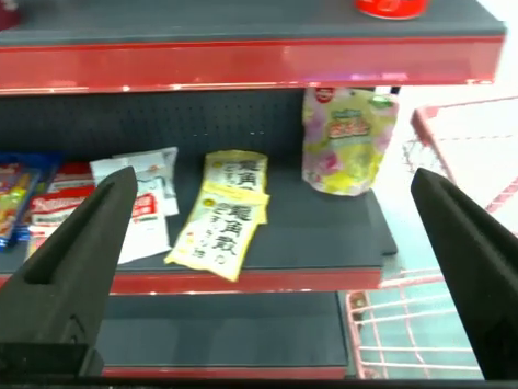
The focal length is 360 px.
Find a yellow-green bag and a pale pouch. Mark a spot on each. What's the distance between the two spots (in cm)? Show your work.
Yellow-green bag: at (223, 214), depth ≈ 67.5 cm
Pale pouch: at (347, 137), depth ≈ 66.8 cm
Offset across the image ≈ 27.1 cm
Depth offset = 67.5 - 66.8 = 0.7 cm
Distance = sqrt(offset across the image^2 + depth offset^2) = sqrt(27.1^2 + 0.7^2) = 27.1 cm
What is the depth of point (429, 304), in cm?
108.6
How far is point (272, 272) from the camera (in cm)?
62.6
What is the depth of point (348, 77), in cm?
32.2
